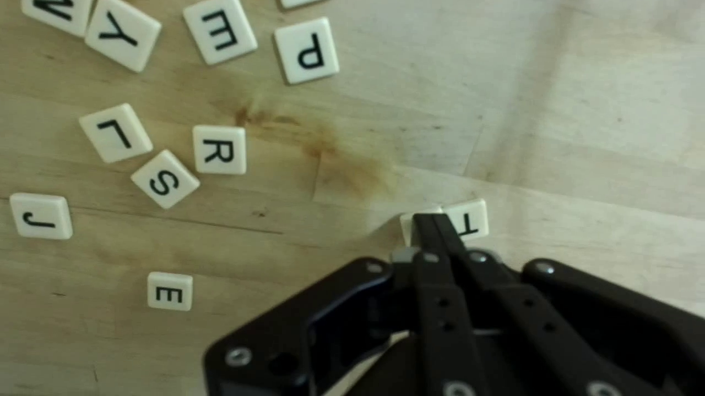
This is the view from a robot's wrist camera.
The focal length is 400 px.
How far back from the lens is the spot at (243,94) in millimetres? Roughly 148 mm
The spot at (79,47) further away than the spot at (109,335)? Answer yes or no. No
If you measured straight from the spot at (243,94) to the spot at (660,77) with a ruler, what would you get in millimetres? Roughly 160 mm
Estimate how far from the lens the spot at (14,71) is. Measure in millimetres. Roughly 139 mm
